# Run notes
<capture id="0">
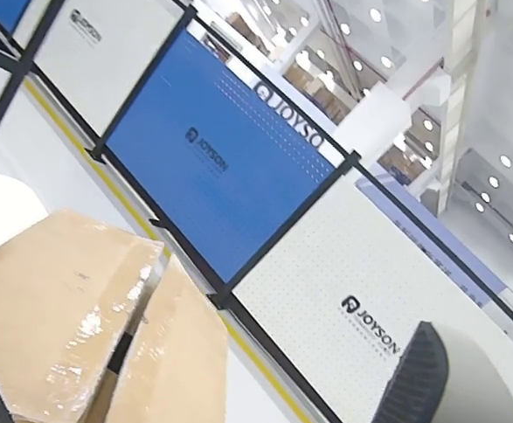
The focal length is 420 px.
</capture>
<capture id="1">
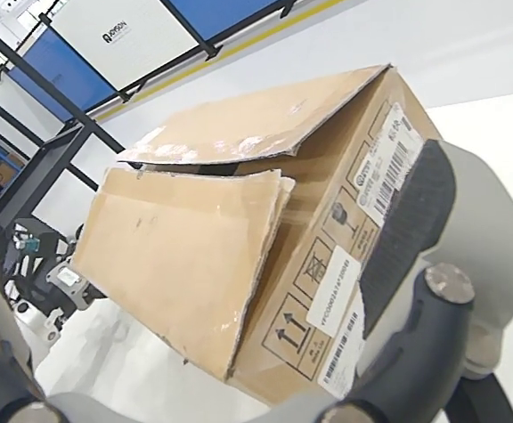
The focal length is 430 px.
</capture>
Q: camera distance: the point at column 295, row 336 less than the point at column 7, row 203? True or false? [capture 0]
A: False.
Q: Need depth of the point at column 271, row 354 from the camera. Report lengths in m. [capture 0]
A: 2.45 meters from the camera.
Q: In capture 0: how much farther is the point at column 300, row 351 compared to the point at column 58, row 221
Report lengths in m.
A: Around 1.98 meters deeper.
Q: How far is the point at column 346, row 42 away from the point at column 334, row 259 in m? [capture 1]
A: That's roughly 1.91 meters.
